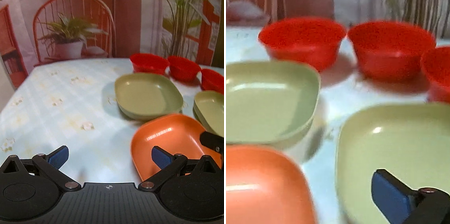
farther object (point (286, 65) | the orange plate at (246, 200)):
Point (286, 65)
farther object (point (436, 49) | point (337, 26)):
Point (337, 26)
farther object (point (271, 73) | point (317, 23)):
Point (317, 23)
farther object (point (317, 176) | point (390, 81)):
Point (390, 81)
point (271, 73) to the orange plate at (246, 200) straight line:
191 millimetres
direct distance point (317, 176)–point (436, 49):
210 millimetres
